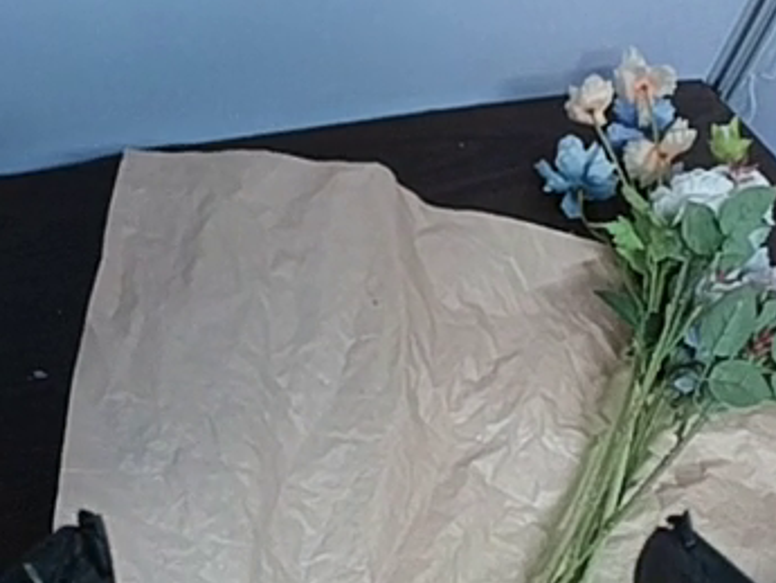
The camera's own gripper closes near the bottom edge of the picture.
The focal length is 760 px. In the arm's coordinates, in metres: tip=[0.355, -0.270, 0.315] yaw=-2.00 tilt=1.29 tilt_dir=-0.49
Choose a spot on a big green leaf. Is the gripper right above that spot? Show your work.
Big green leaf: pixel (738, 386)
Where the gripper would land: below the image
Offset right in the image ≈ 0.289 m
Offset up in the image ≈ 0.210 m
Image right, in the arm's axes = (cos(yaw), sin(yaw)) = (cos(-2.00), sin(-2.00)) = (-0.416, -0.909)
Image up, in the arm's axes = (-sin(yaw), cos(yaw)) = (0.909, -0.416)
Move = offset right × image right + offset up × image up = 0.289 × (-0.416, -0.909) + 0.210 × (0.909, -0.416) = (0.071, -0.350) m
New position = tip + move = (0.355, -0.270) + (0.071, -0.350) = (0.426, -0.620) m
Distance to move = √(0.071² + (-0.350)²) = 0.357 m
Lined up (within 0.02 m)? 0.357 ≥ 0.02, so no
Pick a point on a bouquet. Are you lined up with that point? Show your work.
Bouquet: pixel (734, 329)
Where the gripper would land: below the image
Offset right in the image ≈ 0.289 m
Offset up in the image ≈ 0.246 m
Image right, in the arm's axes = (cos(yaw), sin(yaw)) = (cos(-2.00), sin(-2.00)) = (-0.416, -0.909)
Image up, in the arm's axes = (-sin(yaw), cos(yaw)) = (0.909, -0.416)
Move = offset right × image right + offset up × image up = 0.289 × (-0.416, -0.909) + 0.246 × (0.909, -0.416) = (0.103, -0.365) m
New position = tip + move = (0.355, -0.270) + (0.103, -0.365) = (0.458, -0.635) m
Distance to move = √(0.103² + (-0.365)²) = 0.379 m
Lined up (within 0.02 m)? 0.379 ≥ 0.02, so no
